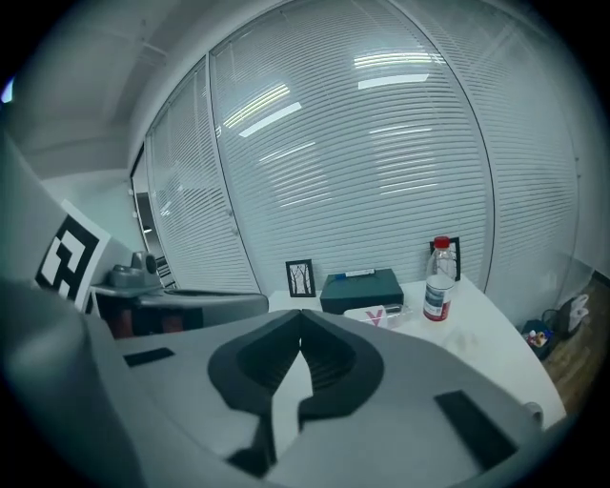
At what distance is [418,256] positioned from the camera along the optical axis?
17.35 inches

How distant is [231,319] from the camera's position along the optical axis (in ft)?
0.307

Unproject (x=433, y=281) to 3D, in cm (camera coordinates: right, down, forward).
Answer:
(27.8, 8.6, 24.4)

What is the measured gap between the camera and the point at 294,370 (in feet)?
0.891

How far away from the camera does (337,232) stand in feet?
1.713

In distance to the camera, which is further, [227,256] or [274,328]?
[227,256]

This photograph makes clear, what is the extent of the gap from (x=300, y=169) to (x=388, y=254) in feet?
1.463

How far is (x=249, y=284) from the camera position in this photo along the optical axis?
731 mm

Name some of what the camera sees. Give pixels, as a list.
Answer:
- red-capped plastic bottle (438, 281)

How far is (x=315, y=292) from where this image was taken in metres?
0.546

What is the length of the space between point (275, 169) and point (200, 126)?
0.610 metres

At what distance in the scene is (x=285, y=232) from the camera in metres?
0.593

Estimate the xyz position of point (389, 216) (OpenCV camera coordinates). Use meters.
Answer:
(0.291, -0.086, 0.449)

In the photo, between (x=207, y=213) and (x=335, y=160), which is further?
(x=207, y=213)

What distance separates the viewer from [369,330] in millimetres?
72

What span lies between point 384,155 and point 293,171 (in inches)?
12.90

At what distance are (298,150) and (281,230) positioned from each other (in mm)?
321
